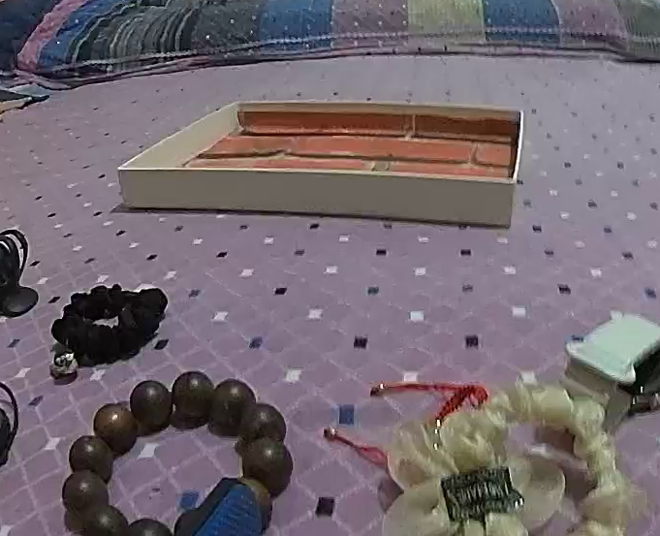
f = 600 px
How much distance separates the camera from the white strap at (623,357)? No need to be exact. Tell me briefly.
The white strap at (623,357) appears at a camera distance of 8 in.
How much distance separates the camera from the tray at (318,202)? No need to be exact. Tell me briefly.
The tray at (318,202) appears at a camera distance of 18 in.
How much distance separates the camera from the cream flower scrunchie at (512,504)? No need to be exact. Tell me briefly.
The cream flower scrunchie at (512,504) appears at a camera distance of 7 in.
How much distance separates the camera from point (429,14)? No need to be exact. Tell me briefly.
Point (429,14) appears at a camera distance of 48 in.
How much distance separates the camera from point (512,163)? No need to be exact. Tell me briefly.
Point (512,163) appears at a camera distance of 21 in.
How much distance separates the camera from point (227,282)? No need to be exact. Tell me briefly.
Point (227,282) appears at a camera distance of 14 in.
